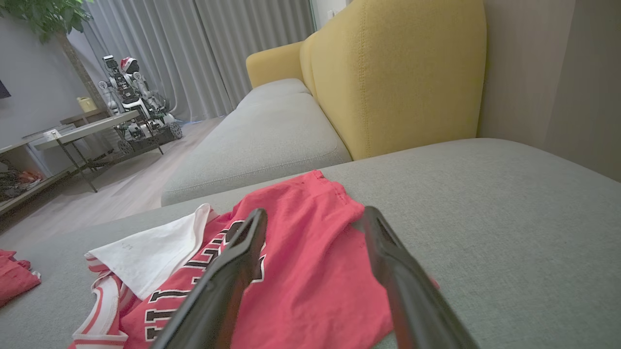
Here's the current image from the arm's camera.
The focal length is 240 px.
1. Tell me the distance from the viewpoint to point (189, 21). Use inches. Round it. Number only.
104
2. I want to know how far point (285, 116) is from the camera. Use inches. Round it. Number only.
35
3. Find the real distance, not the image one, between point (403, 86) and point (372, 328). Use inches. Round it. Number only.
18
